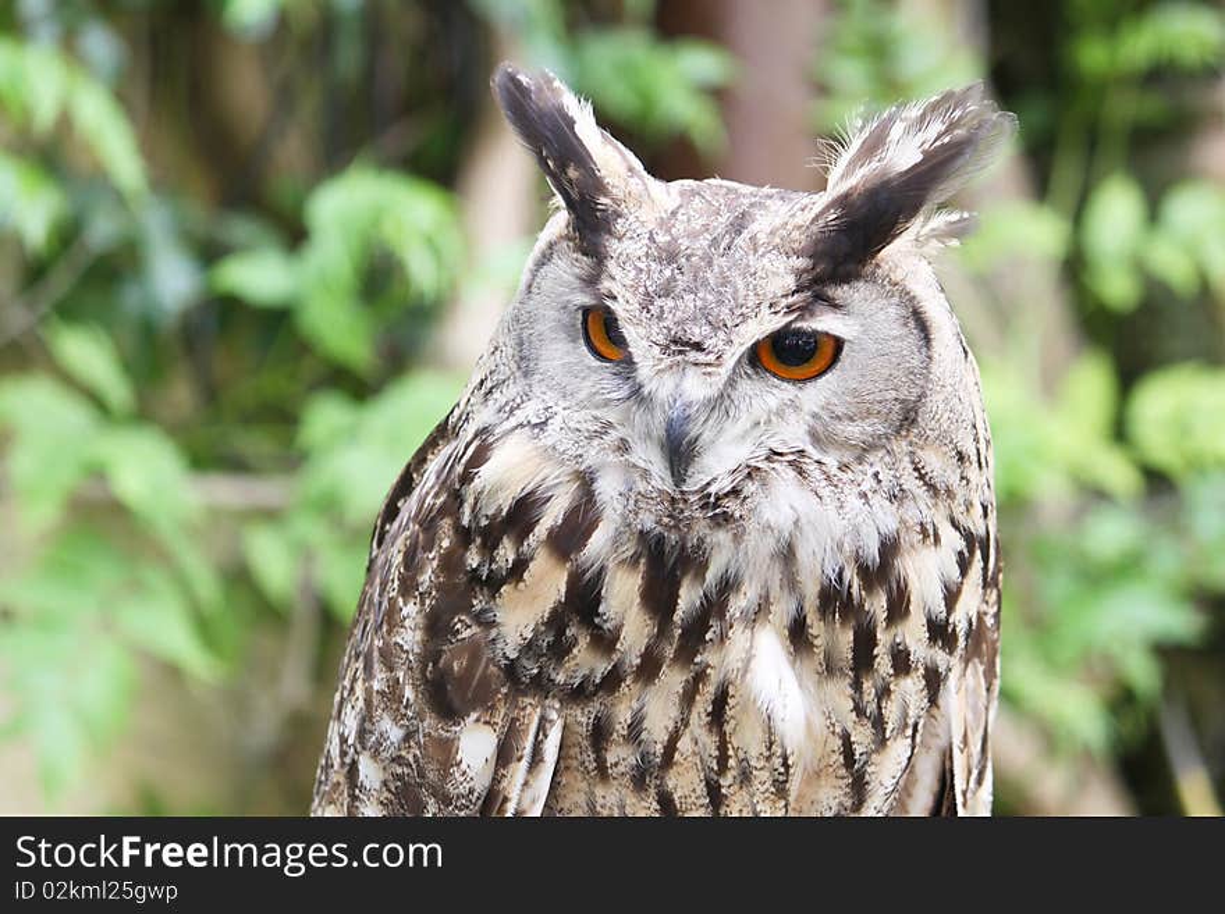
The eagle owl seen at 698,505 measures 22.9 cm across.
